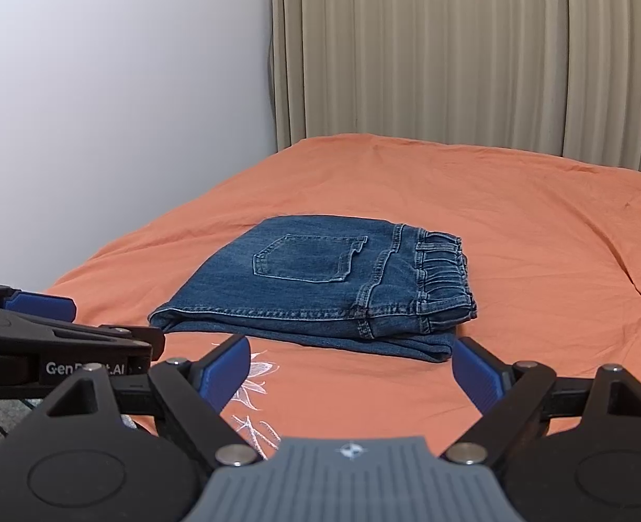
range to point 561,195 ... 0.737 m
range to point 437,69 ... 1.471 m
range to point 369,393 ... 0.355 m
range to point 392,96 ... 1.609 m
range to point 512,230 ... 0.625 m
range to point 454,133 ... 1.575 m
